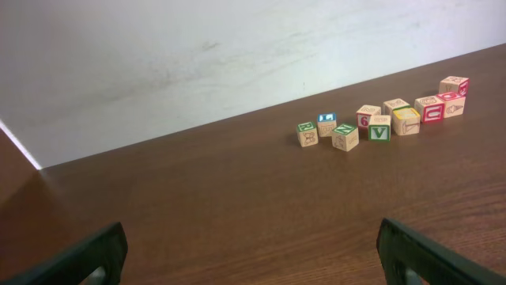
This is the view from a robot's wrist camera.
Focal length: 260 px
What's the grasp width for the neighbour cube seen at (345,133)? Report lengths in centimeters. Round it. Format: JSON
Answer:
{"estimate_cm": 4}
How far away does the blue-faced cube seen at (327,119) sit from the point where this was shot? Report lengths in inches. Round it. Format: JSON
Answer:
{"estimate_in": 17}
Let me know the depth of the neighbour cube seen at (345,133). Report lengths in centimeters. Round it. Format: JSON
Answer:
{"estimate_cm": 39}
